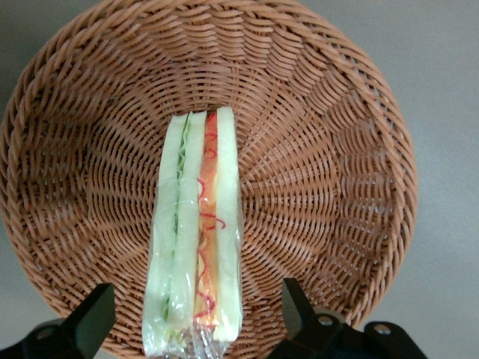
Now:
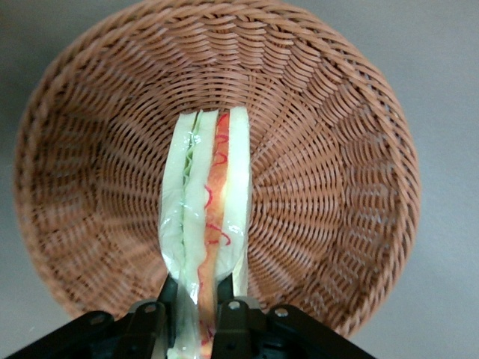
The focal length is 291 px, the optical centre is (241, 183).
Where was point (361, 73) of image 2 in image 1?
[347, 57]
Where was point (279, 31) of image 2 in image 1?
[257, 18]
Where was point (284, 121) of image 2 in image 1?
[272, 113]
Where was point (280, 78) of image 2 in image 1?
[264, 68]
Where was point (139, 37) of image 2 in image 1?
[112, 35]
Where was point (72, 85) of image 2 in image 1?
[49, 90]
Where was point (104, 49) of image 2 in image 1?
[77, 51]
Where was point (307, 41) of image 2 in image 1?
[286, 27]
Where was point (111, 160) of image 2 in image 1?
[98, 164]
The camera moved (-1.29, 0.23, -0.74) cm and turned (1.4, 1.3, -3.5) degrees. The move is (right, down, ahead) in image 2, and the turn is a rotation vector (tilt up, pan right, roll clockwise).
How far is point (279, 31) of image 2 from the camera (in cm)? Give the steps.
In image 1: (257, 18)
Lens distortion: small
Corrected for the turn = (257, 18) rotated by (-1.4, -1.3, 3.5) degrees = (260, 29)
Shift in x = 260 − 279 = -19 px
Pixels from centre = 260 − 241 = 19 px
Depth = (focal length × move right − pixels from centre × move ahead) / shift = (291 × (-1.29) − 19 × (-0.74)) / (-19) = (-375.39 − (-14.06)) / (-19) = -361.33 / (-19) = 19.0 cm
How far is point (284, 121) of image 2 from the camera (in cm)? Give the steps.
In image 1: (272, 113)
Lens distortion: small
Corrected for the turn = (272, 113) rotated by (-1.4, -1.3, 3.5) degrees = (269, 122)
Shift in x = 269 − 284 = -15 px
Pixels from centre = 269 − 241 = 28 px
Depth = (focal length × move right − pixels from centre × move ahead) / shift = (291 × (-1.29) − 28 × (-0.74)) / (-15) = (-375.39 − (-20.72)) / (-15) = -354.67 / (-15) = 23.6 cm
